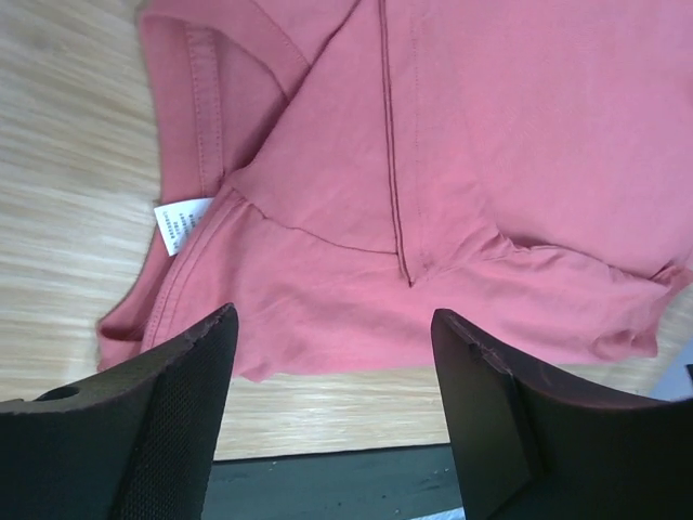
(1) Looking at this image, would you say the white care label near (179, 217) sits more than 14cm from the gripper's fingertips in a direct line?
A: Yes
B: No
Solution: B
(2) Imagine someone sliding the white care label near (179, 217) over to the pink t-shirt near (403, 159). Right or left, in the image?
A: right
B: left
Solution: A
